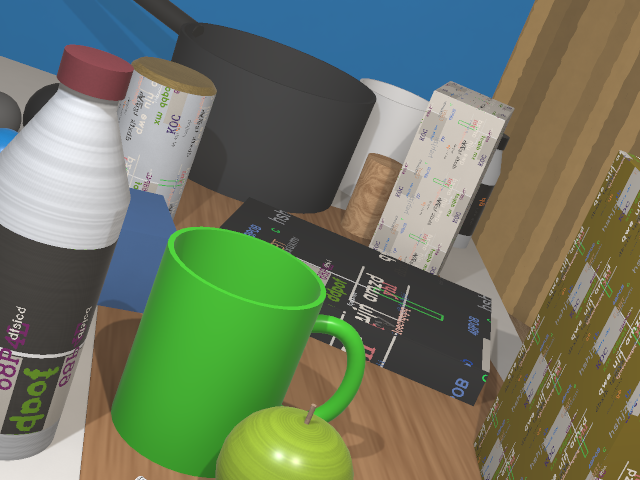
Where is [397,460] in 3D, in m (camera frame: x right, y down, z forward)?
(0.046, 0.131, 0.587)

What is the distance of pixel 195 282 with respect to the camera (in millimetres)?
470

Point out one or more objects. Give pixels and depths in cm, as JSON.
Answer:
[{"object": "bottle", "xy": [57, 241], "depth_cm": 42.0}, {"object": "mug", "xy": [221, 346], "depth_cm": 47.4}]

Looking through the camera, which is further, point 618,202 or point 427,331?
point 427,331

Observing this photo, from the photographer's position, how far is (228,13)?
1167mm

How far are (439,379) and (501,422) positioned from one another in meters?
0.093

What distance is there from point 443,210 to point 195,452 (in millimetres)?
399

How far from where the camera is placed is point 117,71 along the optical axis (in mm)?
413

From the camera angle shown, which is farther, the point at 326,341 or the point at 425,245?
the point at 425,245

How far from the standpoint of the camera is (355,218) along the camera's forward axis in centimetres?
93.1

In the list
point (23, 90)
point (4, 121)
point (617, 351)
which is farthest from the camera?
point (23, 90)

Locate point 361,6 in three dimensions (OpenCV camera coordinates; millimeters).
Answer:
(49, -276, 1169)

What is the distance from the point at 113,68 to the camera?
1.360 feet

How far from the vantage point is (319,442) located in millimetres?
457

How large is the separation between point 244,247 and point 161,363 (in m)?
0.088

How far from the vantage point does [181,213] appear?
0.823 m

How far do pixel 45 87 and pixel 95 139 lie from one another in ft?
1.392

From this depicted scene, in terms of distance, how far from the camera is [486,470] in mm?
599
